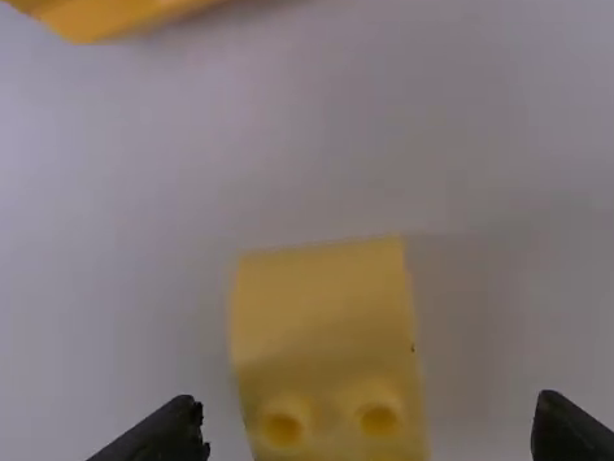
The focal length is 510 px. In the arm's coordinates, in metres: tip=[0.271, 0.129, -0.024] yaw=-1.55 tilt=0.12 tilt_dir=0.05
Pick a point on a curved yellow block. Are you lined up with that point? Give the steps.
Curved yellow block: pixel (326, 322)
Going straight down, the gripper lands at: (368, 422)
Offset right in the image ≈ -0.006 m
Offset up in the image ≈ 0.025 m
Image right, in the arm's axes = (cos(yaw), sin(yaw)) = (cos(-1.55), sin(-1.55)) = (0.021, -1.000)
Image up, in the arm's axes = (-sin(yaw), cos(yaw)) = (1.000, 0.021)
Move = offset right × image right + offset up × image up = -0.006 × (0.021, -1.000) + 0.025 × (1.000, 0.021) = (0.025, 0.007) m
New position = tip + move = (0.271, 0.129) + (0.025, 0.007) = (0.296, 0.136) m
Distance to move = √(0.025² + 0.007²) = 0.026 m
Lined up (within 0.02 m)? 0.026 ≥ 0.02, so no
